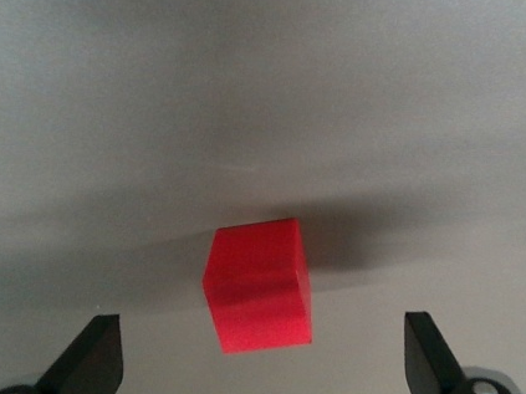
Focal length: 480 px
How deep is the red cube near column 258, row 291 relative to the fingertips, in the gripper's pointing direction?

11 mm

